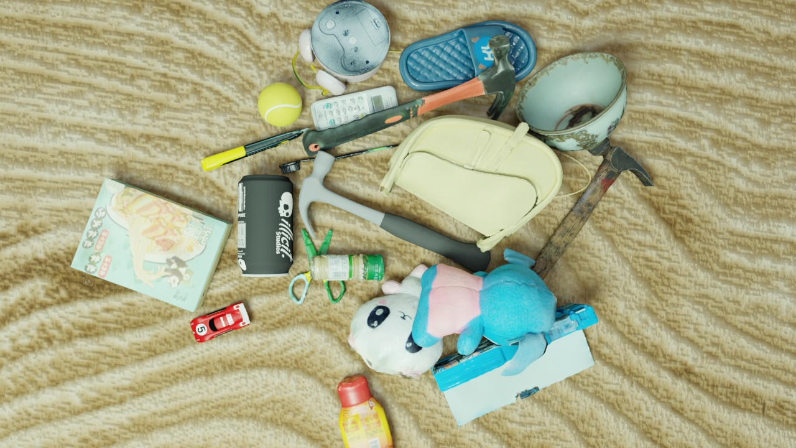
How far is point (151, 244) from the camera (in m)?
0.835
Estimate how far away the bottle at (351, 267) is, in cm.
86.1
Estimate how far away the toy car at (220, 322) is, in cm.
86.7
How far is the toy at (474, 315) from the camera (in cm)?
79.1
